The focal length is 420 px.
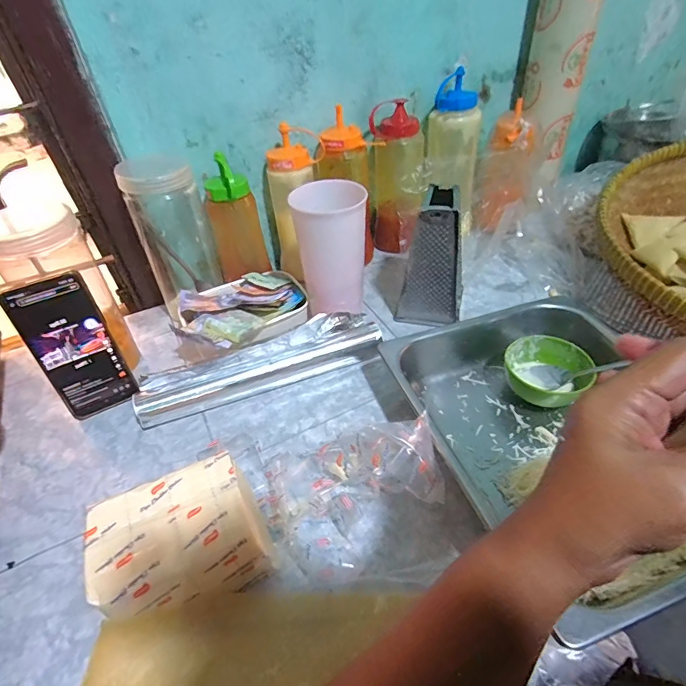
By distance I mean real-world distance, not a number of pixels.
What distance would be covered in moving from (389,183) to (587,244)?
12.94 inches

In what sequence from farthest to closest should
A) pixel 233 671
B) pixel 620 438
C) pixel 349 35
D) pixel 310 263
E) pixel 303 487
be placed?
1. pixel 349 35
2. pixel 310 263
3. pixel 303 487
4. pixel 233 671
5. pixel 620 438

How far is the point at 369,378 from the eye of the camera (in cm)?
53.1

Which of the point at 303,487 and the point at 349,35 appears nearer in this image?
the point at 303,487

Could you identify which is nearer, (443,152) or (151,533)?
(151,533)

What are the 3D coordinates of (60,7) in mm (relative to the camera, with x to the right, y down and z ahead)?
(-292, -345, 451)

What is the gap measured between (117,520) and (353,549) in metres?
0.198

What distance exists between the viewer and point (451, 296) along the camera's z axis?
1.849 feet

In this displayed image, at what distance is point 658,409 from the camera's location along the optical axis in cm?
17.7

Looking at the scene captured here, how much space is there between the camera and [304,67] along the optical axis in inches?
22.91

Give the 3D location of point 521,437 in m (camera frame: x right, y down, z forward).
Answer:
(0.192, 0.102, 0.451)

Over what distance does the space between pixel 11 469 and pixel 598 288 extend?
79.0 cm

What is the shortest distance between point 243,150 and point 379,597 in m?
0.576

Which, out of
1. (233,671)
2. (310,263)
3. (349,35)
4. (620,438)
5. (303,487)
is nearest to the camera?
(620,438)

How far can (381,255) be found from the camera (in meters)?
0.747

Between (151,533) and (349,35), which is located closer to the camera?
(151,533)

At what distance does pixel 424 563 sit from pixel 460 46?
0.718 meters

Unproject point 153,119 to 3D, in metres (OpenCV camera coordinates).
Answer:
(-0.237, -0.279, 0.543)

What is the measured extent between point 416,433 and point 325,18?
52.8 cm

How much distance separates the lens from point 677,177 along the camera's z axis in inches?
26.85

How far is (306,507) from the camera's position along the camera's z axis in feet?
1.327

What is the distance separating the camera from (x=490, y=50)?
700 millimetres

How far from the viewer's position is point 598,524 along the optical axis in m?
0.166
